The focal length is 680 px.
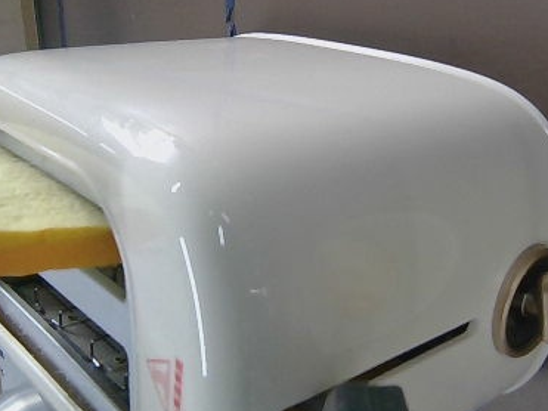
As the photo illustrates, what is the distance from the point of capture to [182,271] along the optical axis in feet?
0.53

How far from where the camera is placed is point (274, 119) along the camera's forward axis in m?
0.18

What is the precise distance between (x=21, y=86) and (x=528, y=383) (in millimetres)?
230

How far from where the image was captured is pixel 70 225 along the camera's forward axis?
0.646ft

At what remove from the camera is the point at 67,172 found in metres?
0.21

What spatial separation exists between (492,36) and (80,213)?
0.560 feet

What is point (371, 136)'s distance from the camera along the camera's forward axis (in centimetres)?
19.0

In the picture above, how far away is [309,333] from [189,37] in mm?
312

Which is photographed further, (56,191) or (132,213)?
(56,191)

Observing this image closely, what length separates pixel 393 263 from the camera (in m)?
0.18

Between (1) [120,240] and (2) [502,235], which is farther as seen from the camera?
(2) [502,235]

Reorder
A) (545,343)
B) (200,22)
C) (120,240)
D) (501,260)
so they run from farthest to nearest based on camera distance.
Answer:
(200,22) > (545,343) > (501,260) > (120,240)

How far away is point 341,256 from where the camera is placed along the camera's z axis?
171mm

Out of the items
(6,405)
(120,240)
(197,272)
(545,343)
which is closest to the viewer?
(197,272)

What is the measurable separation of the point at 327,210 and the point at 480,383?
8.9cm

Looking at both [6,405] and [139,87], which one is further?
[6,405]

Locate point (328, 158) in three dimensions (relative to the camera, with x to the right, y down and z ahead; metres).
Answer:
(0.014, -0.012, 0.177)

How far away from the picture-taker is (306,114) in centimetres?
19.1

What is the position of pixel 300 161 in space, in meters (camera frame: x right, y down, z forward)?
(0.007, -0.011, 0.173)

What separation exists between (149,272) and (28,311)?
0.435 ft

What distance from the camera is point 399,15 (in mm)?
300

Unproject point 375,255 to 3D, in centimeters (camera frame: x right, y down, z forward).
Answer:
(2.7, 1.3, 17.7)
